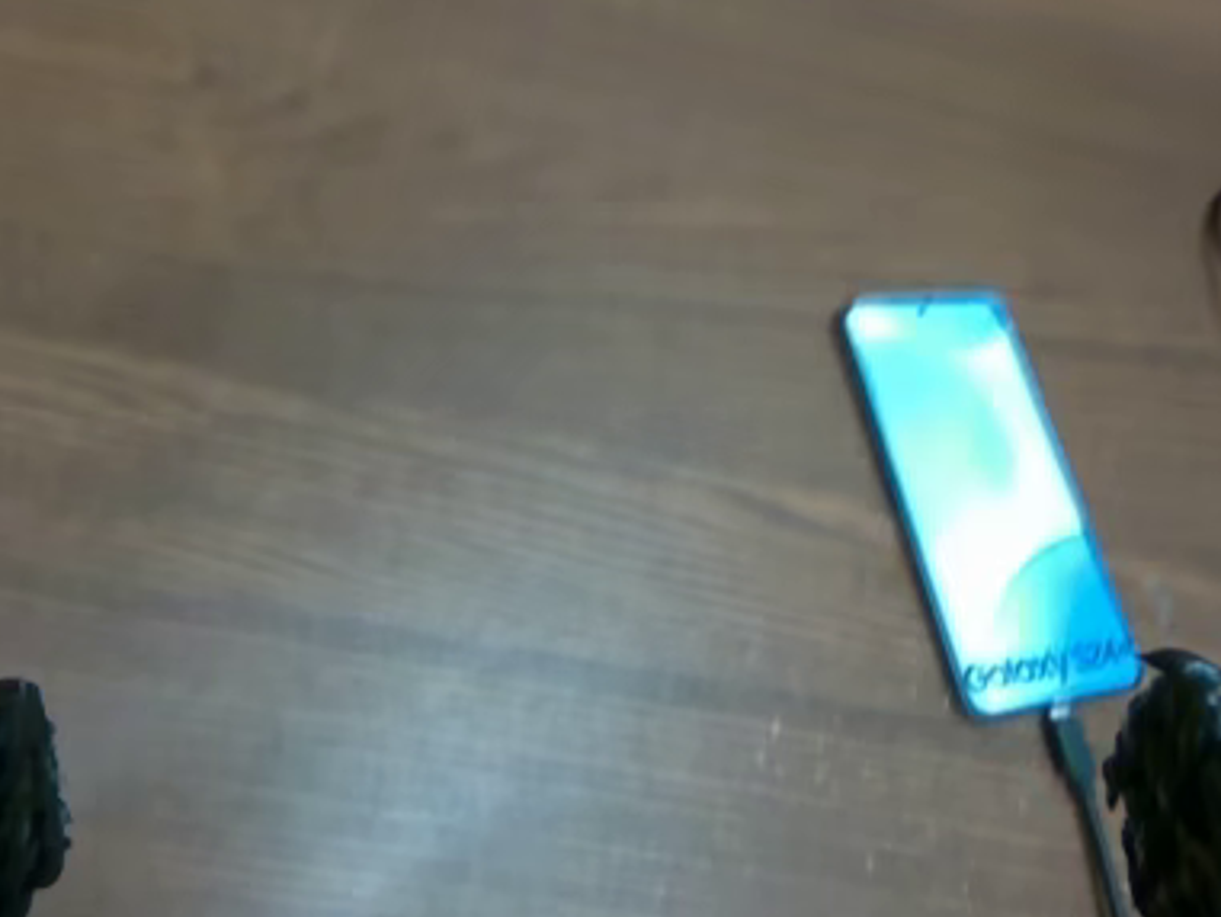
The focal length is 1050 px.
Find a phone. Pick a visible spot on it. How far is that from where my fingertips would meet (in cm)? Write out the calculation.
Where the fingertips would meet: pixel (549, 739), depth ≈ 9.5 cm
Phone: pixel (982, 498), depth ≈ 38.1 cm
Ahead = object depth - fingertip depth = 38.1 - 9.5 = 28.6 cm
Right of the fingertips ≈ 15.6 cm
Down from the fingertips ≈ 1.3 cm
Straight-line distance = sqrt(ahead^2 + right^2 + down^2) = sqrt(28.6^2 + 15.6^2 + 1.3^2) = 32.6 cm
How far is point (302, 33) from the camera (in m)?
0.404
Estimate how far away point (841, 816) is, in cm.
32.5
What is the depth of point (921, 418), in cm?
39.0
